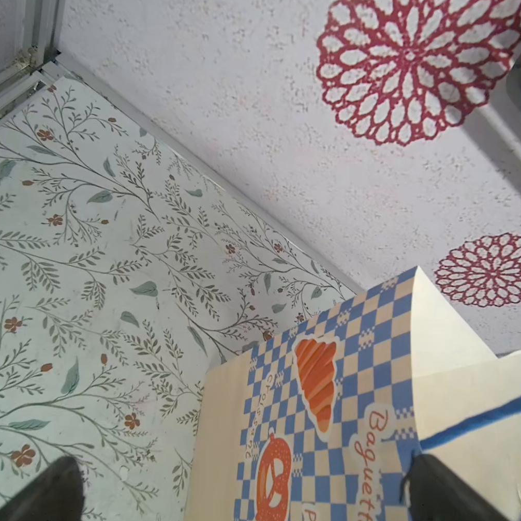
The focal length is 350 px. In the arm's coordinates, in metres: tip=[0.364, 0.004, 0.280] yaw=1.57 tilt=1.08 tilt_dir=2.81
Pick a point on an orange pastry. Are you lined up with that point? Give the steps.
Orange pastry: at (315, 354)
Spot straight below the gripper: (77, 486)
Gap right in the image: about 0.112 m
Gap up in the image: about 0.075 m
Image right, in the arm's axes = (cos(yaw), sin(yaw)) = (cos(1.57), sin(1.57)) = (0.001, 1.000)
Image up, in the arm's axes = (-sin(yaw), cos(yaw)) = (-1.000, 0.001)
Move = gap right * image right + gap up * image up = 0.112 * (0.001, 1.000) + 0.075 * (-1.000, 0.001) = (-0.075, 0.112) m
Target = tip + move = (0.364, 0.004) + (-0.075, 0.112) = (0.289, 0.116) m
Length of the move = sqrt((-0.075)^2 + 0.112^2) = 0.135 m
Lined up (within 0.02 m)? 0.135 >= 0.02, so no
